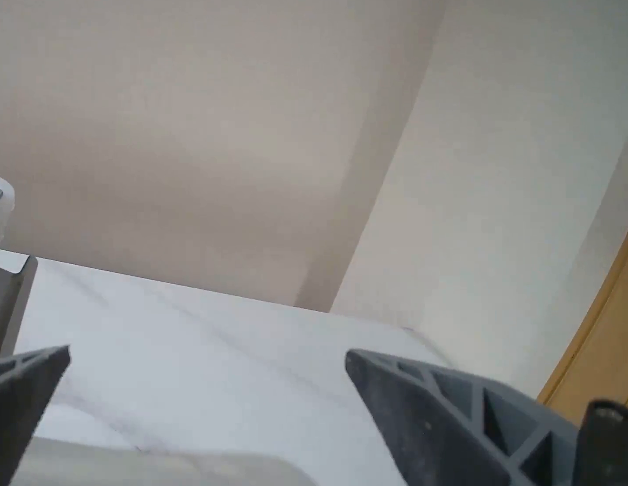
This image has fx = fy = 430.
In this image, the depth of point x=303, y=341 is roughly 73.4 centimeters.
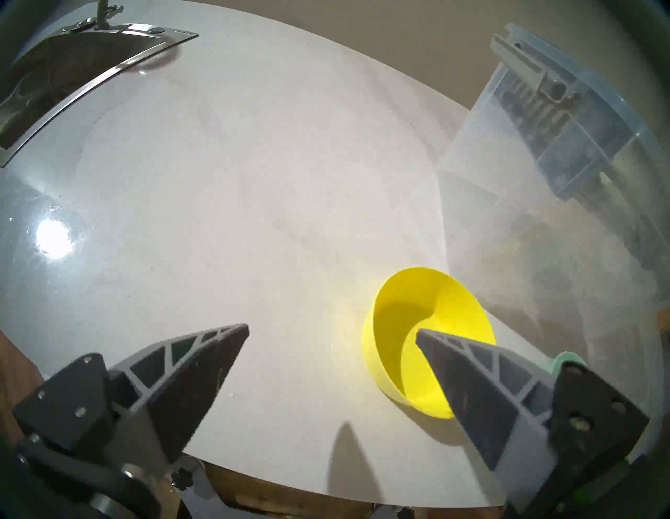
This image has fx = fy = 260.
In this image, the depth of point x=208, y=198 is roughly 24.2 centimeters.
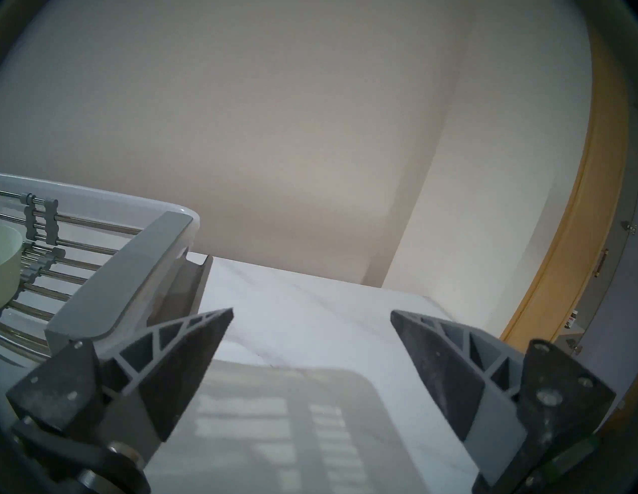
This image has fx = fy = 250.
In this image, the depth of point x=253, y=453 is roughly 26.4 centimeters.
